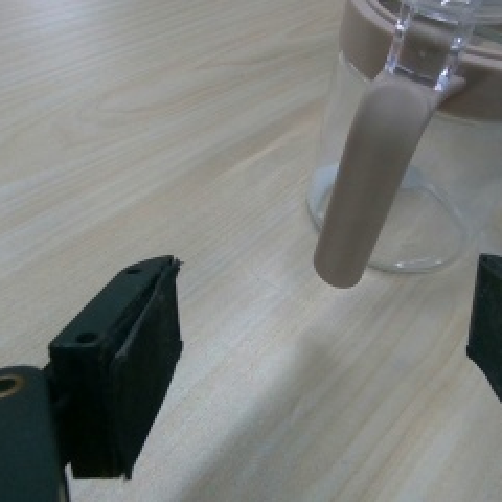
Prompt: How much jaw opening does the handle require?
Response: 1.7 cm

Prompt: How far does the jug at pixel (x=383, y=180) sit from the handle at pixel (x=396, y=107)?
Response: 1.9 cm

